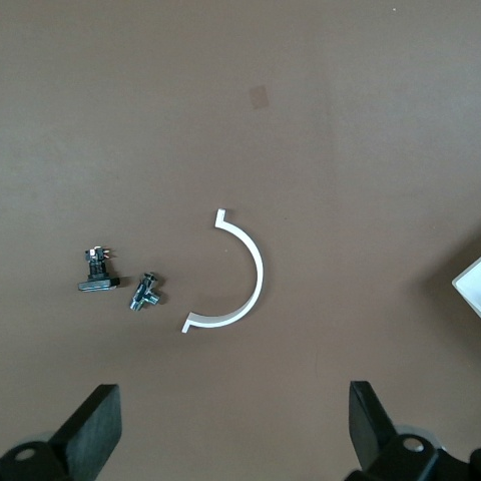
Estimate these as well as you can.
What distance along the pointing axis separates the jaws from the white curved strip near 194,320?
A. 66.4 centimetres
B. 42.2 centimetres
B. 42.2 centimetres
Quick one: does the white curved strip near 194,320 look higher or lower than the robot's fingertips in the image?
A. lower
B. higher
B. higher
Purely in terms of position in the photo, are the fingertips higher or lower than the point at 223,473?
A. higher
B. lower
A. higher
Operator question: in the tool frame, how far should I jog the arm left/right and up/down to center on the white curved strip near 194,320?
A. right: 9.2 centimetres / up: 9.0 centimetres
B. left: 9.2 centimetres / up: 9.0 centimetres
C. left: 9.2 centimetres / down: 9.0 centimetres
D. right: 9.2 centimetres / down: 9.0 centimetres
C. left: 9.2 centimetres / down: 9.0 centimetres
